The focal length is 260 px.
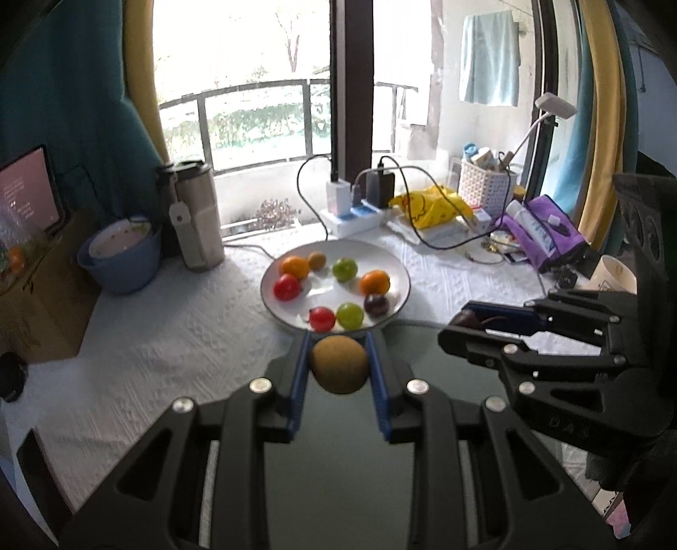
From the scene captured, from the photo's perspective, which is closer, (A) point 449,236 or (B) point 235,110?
(A) point 449,236

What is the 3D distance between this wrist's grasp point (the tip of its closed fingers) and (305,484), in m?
0.132

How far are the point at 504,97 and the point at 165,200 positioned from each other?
1.698 meters

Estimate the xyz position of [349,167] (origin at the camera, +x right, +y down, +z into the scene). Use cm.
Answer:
(2.7, -21.6, 50.2)

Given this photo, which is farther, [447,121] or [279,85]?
[447,121]

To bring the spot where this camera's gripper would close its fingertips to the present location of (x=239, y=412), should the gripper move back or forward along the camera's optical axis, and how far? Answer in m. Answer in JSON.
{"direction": "back", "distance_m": 0.066}

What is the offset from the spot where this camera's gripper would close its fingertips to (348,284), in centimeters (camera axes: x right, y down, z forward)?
(1.5, -2.0, 20.2)

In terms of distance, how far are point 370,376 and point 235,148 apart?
75.92 inches

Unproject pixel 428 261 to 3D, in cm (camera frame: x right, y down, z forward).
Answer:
(14.2, -1.8, 38.0)

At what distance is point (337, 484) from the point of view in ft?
0.494

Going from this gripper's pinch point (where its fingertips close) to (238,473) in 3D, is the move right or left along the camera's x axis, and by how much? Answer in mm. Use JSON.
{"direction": "left", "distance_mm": 22}

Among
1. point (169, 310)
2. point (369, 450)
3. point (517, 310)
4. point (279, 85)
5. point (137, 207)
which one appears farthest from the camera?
point (279, 85)

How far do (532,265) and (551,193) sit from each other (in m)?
0.960

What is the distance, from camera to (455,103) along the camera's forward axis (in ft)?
5.383

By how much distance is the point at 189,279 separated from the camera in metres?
0.352

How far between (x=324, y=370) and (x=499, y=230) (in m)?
0.459

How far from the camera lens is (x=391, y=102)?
175.5 cm

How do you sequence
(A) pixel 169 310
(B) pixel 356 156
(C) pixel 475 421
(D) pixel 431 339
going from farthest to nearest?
(B) pixel 356 156, (A) pixel 169 310, (D) pixel 431 339, (C) pixel 475 421

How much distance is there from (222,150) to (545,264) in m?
1.920

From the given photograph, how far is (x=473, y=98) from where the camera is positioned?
122.3cm

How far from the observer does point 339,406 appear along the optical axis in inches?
8.18

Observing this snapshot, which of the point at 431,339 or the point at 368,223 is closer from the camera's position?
the point at 431,339

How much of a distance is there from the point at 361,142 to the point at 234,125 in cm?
150.4

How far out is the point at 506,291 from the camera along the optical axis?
31.7cm

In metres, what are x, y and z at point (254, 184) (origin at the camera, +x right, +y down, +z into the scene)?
(-0.574, -0.625, 1.688)

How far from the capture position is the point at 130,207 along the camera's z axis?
1.090ft

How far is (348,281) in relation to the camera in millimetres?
337
